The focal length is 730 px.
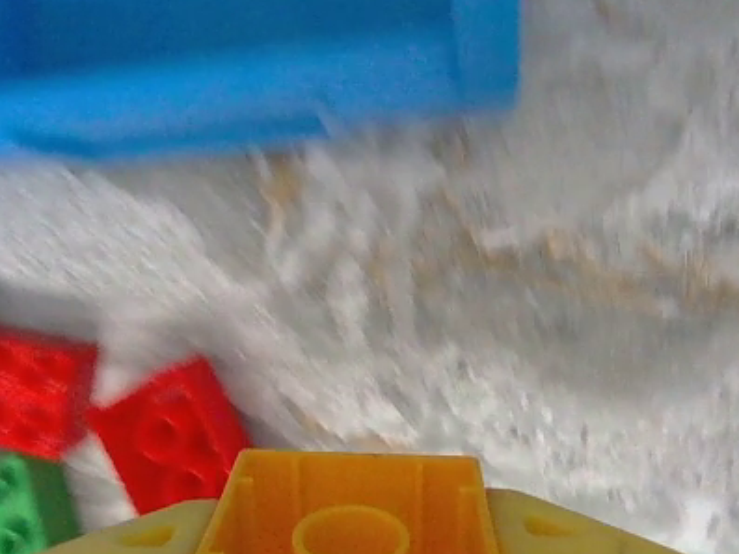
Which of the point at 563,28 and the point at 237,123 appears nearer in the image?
the point at 237,123

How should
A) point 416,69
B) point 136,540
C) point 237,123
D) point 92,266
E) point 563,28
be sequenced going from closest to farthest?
point 136,540 → point 416,69 → point 237,123 → point 563,28 → point 92,266

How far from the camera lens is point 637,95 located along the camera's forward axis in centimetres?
19.3

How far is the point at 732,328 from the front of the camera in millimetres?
193

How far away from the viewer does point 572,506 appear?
0.663ft

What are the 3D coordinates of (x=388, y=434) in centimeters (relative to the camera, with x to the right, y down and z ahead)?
(0.5, 4.5, 20.9)

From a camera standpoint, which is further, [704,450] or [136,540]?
[704,450]

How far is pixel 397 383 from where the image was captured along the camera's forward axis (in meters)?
0.207

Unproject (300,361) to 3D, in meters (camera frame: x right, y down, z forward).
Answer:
(-0.020, 0.024, 0.211)

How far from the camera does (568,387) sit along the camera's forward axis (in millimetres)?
200

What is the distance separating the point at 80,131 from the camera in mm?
164

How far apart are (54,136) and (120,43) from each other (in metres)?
0.059

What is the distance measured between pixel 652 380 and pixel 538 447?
0.115ft

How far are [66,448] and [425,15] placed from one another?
0.528ft

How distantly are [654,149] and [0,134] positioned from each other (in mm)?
163

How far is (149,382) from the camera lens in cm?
19.6

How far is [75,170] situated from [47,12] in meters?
0.048

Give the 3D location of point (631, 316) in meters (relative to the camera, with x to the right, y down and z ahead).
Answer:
(0.070, 0.011, 0.197)

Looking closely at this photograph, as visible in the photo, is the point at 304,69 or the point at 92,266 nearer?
the point at 304,69

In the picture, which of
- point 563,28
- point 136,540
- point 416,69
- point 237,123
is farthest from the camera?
point 563,28

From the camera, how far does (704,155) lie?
0.191m

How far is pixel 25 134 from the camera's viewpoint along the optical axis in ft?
0.533
